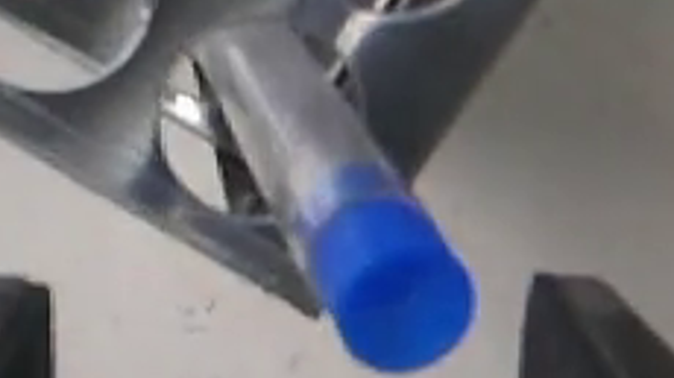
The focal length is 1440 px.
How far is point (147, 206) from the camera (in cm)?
15.3
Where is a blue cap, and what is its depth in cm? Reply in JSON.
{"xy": [394, 282], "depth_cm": 10.6}
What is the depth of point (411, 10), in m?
0.153
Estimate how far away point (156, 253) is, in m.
0.244
